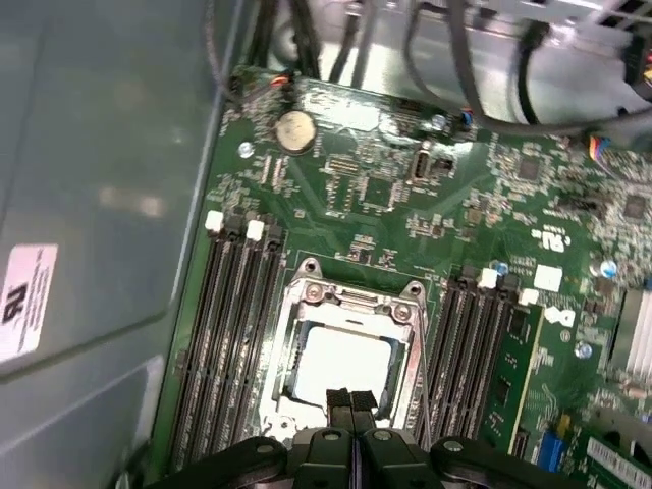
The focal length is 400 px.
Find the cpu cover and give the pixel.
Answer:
(351,306)

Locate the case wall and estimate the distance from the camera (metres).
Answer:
(92, 204), 0.122 metres

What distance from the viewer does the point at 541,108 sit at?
221 mm

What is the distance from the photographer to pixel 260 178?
0.21 m

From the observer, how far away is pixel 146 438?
0.21 meters

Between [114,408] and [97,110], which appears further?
[114,408]

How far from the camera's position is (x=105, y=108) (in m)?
0.12

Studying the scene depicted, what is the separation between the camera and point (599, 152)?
0.619 feet

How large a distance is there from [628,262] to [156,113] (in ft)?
0.77

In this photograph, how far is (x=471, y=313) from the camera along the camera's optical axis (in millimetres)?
205

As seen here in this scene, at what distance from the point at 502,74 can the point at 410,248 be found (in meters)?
0.11

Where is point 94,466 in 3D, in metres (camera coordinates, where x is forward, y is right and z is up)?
(0.169, -0.098, -0.092)

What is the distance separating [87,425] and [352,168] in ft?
0.54

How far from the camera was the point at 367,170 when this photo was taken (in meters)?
0.21

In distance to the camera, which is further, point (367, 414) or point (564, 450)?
point (564, 450)

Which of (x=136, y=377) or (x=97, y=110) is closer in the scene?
(x=97, y=110)

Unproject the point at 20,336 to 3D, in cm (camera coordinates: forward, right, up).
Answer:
(10.4, -8.0, -2.3)

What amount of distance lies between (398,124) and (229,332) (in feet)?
0.46

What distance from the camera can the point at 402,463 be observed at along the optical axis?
97mm
